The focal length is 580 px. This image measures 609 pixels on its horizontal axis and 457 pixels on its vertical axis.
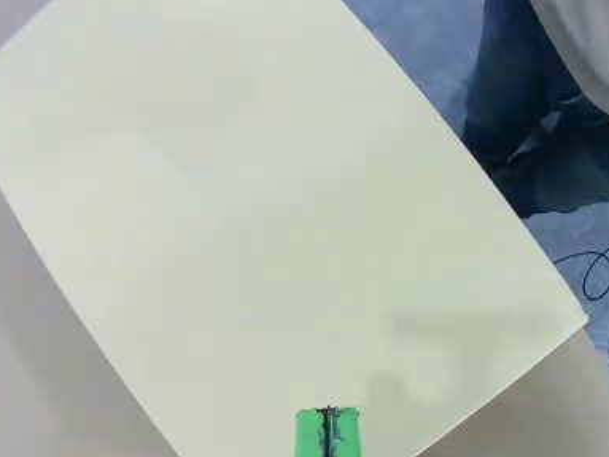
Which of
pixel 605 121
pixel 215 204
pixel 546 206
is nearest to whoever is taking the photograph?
pixel 215 204

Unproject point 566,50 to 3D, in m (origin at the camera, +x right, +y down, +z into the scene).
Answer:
(0.224, -0.160, 0.448)

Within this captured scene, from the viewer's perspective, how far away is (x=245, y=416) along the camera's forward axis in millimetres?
274

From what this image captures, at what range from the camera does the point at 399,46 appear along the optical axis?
137.8 cm

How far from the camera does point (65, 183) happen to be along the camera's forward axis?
0.297m

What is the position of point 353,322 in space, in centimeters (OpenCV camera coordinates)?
(2.4, 4.5, 27.4)

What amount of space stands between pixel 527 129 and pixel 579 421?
588mm

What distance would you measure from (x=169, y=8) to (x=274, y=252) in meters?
0.149

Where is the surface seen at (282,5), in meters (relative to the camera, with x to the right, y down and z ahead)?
(-0.013, -0.120, 0.295)

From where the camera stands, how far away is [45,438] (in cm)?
40.1

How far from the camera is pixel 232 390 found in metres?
0.276

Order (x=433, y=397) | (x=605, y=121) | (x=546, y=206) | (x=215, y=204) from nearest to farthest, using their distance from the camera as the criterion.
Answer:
(x=433, y=397), (x=215, y=204), (x=605, y=121), (x=546, y=206)

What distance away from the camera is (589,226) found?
1.238 metres

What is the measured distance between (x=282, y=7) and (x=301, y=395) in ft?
0.664

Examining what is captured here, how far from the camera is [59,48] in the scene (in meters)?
0.305

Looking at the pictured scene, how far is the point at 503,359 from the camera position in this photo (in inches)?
10.46

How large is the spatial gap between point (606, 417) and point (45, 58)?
454 mm

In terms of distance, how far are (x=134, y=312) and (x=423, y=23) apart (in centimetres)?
129.5

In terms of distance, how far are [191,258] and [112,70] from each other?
0.379 feet

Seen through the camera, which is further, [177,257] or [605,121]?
[605,121]

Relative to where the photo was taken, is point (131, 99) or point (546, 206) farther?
point (546, 206)

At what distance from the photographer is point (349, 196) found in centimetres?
28.1

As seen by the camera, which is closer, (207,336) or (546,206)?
(207,336)
